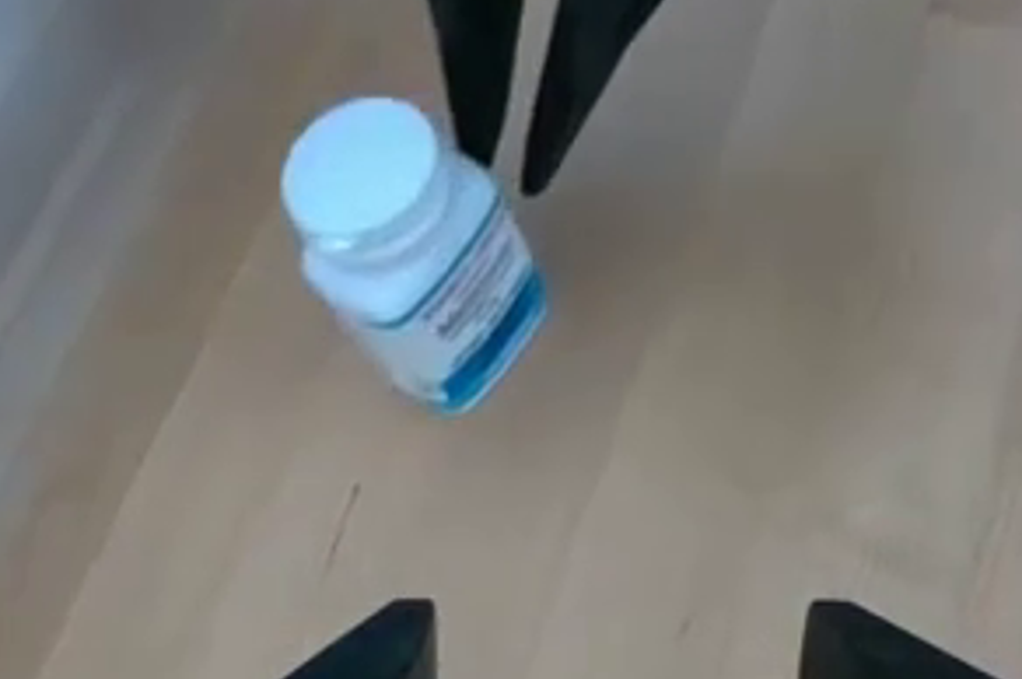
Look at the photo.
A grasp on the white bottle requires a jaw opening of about 4.8 cm.
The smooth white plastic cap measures 3.9 cm across.
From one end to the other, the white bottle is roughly 8.6 cm.
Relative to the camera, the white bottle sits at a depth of 26.6 cm.
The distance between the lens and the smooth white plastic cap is 26.6 cm.
